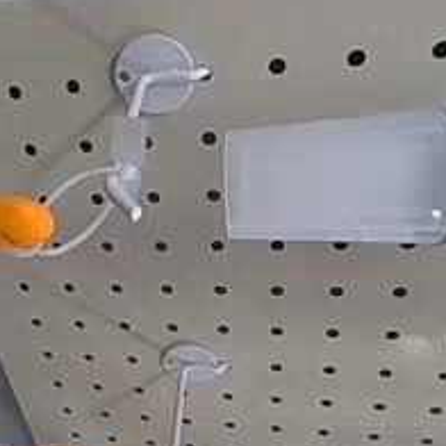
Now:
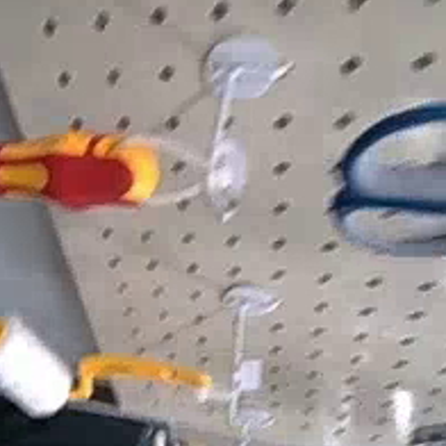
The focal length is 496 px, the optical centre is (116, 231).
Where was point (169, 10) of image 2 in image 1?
[133, 323]
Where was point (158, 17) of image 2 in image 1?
[124, 325]
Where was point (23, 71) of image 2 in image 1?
[13, 346]
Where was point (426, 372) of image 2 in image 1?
out of view
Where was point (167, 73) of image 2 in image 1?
[133, 359]
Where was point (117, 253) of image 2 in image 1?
out of view
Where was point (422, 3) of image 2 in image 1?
[321, 337]
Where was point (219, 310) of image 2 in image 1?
out of view
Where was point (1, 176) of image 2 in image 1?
out of view
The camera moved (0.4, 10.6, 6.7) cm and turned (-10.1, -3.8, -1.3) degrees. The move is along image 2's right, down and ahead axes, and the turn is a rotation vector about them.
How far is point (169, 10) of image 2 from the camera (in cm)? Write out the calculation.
Same point in image 1: (133, 323)
Lens distortion: small
Without the rotation = (133, 323) rotated by (10.1, 3.8, 1.3) degrees = (164, 235)
Shift in y = 235 - 10 = 225 px
Pixels from centre = 235 - 231 = 4 px
Depth = (focal length * move down - pixels from centre * move ahead) / shift = (496 * 10.6 - 4 * 6.7) / 225 = (5257.6 - 26.8) / 225 = 5230.8 / 225 = 23.2 cm
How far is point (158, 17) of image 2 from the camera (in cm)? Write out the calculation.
Same point in image 1: (124, 325)
Lens distortion: small
Without the rotation = (124, 325) rotated by (10.1, 3.8, 1.3) degrees = (156, 237)
Shift in y = 237 - 17 = 220 px
Pixels from centre = 237 - 231 = 6 px
Depth = (focal length * move down - pixels from centre * move ahead) / shift = (496 * 10.6 - 6 * 6.7) / 220 = (5257.6 - 40.2) / 220 = 5217.4 / 220 = 23.7 cm
